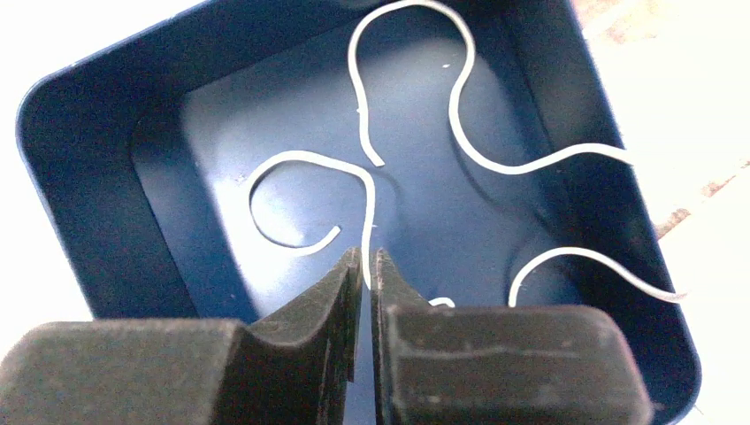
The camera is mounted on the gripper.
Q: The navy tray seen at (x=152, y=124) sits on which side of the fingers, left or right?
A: left
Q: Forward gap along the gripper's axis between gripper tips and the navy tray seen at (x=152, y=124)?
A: 6.4 cm
